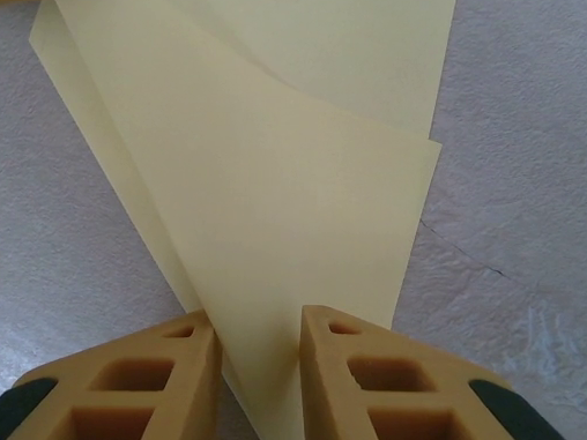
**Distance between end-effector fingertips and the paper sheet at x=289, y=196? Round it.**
~0.03 meters.

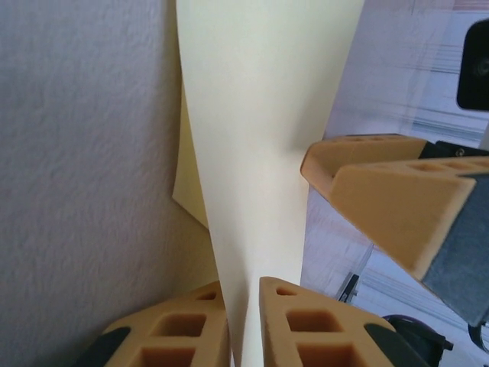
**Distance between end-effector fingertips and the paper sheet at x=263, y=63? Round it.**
~0.07 meters.

